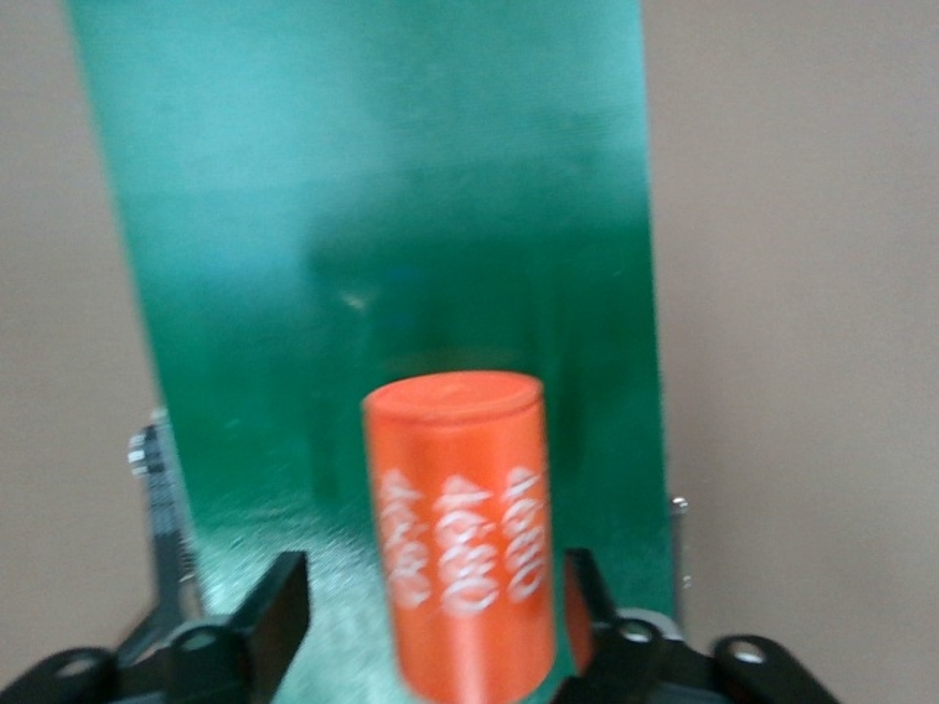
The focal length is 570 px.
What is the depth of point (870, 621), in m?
0.28
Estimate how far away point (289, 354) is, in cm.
16.5
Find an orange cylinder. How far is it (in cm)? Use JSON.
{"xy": [455, 439], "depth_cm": 12.6}
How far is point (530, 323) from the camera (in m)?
0.17
